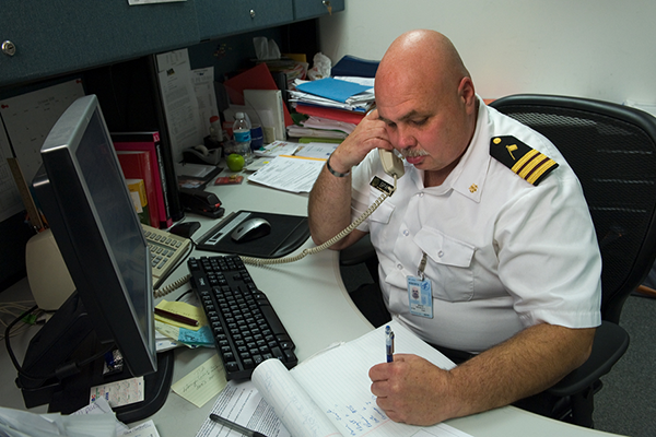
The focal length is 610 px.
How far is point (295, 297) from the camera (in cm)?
110.8
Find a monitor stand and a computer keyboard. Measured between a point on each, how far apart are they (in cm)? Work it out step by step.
Monitor stand: pixel (79, 384), depth ≈ 93.4 cm
Computer keyboard: pixel (238, 316), depth ≈ 102.5 cm
Gap across the image ≈ 24.6 cm
Depth gap = 102.5 - 93.4 = 9.1 cm
Distance = √(gap across the image² + depth gap²) = √(24.6² + 9.1²) = 26.2 cm
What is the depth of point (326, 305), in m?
1.08
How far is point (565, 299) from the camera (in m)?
0.93
